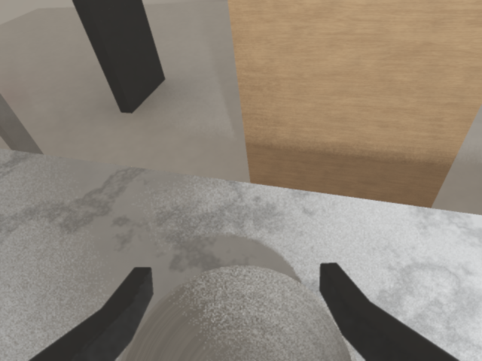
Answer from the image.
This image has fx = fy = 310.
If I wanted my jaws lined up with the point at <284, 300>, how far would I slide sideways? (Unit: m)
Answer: right 0.038
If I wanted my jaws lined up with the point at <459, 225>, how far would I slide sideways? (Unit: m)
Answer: right 0.221
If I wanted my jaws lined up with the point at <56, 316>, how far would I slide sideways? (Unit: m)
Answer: left 0.164
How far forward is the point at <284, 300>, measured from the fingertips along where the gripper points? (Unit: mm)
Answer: 94
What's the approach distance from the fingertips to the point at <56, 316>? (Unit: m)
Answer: 0.131
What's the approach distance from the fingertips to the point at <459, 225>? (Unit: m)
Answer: 0.160
